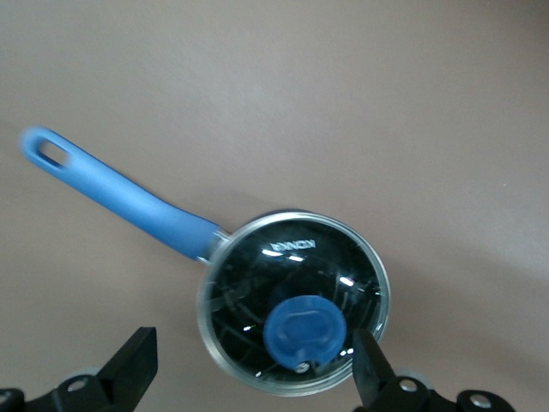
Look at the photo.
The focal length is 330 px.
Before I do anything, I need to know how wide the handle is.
1.4 inches
